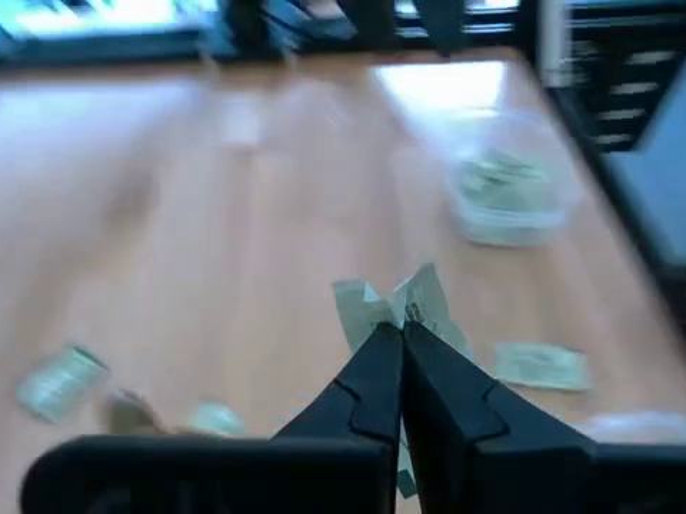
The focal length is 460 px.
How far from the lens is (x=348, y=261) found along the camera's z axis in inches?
15.62

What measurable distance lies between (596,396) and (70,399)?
1.191 feet

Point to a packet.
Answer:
(396,303)

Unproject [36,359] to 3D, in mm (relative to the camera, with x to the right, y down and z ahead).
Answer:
(-231, 77, 342)

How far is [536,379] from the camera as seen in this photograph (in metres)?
0.318

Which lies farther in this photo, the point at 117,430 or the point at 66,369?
the point at 66,369

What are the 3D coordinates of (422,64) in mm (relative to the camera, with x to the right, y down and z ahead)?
(105, -255, 615)

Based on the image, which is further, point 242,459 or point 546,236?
point 546,236

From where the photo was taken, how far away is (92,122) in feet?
1.800

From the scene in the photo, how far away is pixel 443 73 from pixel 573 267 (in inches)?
13.12

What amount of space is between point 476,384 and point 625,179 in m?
0.475

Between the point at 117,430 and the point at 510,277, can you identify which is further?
the point at 510,277

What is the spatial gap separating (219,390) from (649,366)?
0.304 meters

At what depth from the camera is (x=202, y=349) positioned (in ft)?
1.129

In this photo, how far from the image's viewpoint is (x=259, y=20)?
1.970ft

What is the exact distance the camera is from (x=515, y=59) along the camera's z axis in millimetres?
625

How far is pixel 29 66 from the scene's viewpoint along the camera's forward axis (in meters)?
0.626

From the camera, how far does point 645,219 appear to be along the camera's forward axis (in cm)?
41.7
